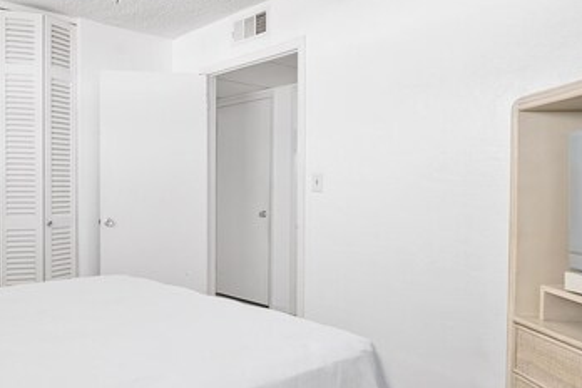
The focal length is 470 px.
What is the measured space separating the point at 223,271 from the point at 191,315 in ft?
11.2

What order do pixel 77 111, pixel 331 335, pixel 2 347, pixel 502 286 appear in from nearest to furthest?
pixel 2 347, pixel 331 335, pixel 502 286, pixel 77 111

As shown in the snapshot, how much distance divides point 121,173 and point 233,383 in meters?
2.69

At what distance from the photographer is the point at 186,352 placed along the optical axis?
3.86ft

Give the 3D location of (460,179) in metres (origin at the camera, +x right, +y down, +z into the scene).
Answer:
(0.79, -0.07, 2.44)

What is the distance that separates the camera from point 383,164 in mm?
2705

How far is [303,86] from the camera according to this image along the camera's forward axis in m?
3.06

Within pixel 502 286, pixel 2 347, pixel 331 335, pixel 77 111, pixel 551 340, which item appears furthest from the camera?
pixel 77 111

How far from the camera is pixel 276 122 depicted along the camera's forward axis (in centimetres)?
452

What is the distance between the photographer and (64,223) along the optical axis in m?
3.24

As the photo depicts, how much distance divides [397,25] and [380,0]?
19cm

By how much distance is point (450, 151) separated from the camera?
2.47m

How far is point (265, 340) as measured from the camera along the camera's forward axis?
1313mm

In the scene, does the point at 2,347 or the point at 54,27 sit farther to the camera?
the point at 54,27

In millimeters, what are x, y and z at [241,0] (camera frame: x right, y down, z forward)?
(-360, -1330, 3217)

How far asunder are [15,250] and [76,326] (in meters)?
2.07

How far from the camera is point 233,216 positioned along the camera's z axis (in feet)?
15.8

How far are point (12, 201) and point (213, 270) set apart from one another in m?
1.61

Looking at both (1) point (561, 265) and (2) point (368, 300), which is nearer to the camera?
(1) point (561, 265)

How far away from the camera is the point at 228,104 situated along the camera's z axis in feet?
15.9

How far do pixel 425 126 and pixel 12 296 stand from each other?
2.10 m

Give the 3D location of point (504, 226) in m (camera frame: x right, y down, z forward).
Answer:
(0.93, 0.15, 2.29)

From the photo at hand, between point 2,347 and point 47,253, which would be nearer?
point 2,347
